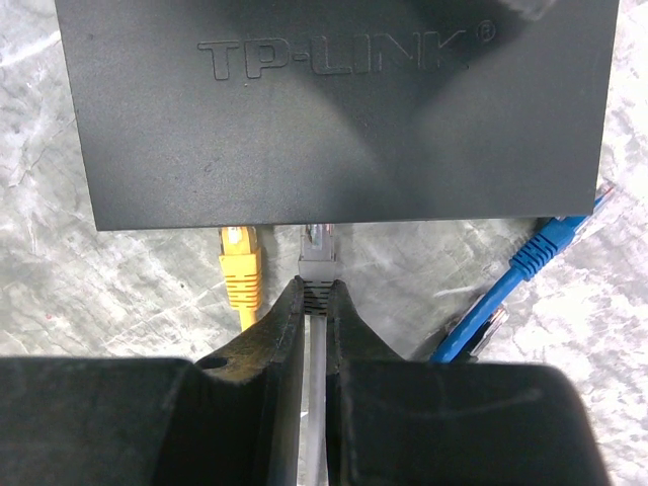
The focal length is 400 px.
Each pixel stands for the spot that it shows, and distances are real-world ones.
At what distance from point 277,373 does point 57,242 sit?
0.442 feet

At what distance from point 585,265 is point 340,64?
119 millimetres

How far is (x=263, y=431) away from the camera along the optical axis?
0.057 meters

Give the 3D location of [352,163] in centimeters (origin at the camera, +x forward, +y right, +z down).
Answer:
(12.0, 0.6, -2.3)

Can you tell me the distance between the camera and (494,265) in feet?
0.501

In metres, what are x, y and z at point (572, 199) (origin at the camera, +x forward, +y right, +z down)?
(0.121, 0.074, -0.012)

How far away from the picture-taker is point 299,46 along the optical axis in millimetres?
112

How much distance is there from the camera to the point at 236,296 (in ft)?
0.475

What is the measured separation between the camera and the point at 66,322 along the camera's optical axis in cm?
16.5

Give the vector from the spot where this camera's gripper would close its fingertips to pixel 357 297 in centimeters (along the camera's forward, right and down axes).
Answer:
(0.8, 1.6, 0.4)

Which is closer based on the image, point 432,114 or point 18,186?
point 432,114

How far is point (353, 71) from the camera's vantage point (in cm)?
11.4

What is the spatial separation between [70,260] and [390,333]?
13.2 cm

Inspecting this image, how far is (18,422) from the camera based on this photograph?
3.1 centimetres

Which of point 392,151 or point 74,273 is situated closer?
point 392,151

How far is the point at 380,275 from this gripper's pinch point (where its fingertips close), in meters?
0.025

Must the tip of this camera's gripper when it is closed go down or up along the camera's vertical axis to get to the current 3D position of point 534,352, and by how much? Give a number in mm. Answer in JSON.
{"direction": "down", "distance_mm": 27}

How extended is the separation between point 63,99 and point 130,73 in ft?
0.157

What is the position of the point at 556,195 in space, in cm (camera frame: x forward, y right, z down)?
(12.1, 6.9, -1.4)

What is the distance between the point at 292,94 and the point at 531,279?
0.113 metres

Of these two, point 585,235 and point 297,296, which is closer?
point 297,296

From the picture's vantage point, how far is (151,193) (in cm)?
12.4

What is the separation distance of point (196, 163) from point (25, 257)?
95 mm

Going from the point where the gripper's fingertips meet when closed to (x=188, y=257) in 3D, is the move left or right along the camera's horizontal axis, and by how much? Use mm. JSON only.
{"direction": "left", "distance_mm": 51}

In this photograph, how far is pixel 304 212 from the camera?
12.4 centimetres
